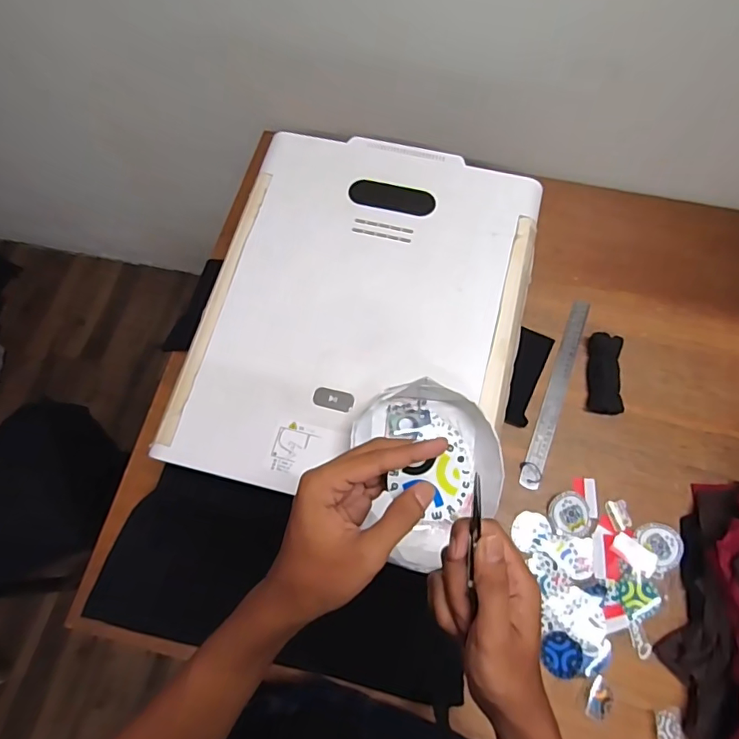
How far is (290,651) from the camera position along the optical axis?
26.82 inches

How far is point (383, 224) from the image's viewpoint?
2.251ft

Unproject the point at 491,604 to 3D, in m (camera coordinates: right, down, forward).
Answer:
(0.079, 0.153, 0.321)

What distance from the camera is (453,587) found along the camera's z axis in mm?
348

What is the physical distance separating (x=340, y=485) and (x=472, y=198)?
0.507 metres

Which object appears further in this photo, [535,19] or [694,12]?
[535,19]

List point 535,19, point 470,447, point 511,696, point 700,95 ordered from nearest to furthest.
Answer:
point 511,696
point 470,447
point 700,95
point 535,19

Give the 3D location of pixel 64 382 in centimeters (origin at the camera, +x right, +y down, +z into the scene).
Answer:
(-102.9, 4.5, 166.6)

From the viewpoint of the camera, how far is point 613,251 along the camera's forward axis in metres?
0.881

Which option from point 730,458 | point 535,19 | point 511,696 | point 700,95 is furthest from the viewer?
point 535,19

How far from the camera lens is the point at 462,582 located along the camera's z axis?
0.348 m

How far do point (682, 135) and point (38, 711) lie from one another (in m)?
2.007

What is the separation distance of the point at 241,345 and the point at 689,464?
665 mm

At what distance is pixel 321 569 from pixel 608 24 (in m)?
0.993

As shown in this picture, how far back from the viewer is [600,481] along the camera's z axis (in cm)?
73.1

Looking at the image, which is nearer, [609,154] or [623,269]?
[623,269]

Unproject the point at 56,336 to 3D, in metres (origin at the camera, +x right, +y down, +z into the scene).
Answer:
(-1.081, -0.113, 1.705)

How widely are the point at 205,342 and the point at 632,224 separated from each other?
2.599 feet

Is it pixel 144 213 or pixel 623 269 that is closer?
pixel 623 269

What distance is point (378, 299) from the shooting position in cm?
65.4

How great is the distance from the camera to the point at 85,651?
4.384ft

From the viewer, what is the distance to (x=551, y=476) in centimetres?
73.2

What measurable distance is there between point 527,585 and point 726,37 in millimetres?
895
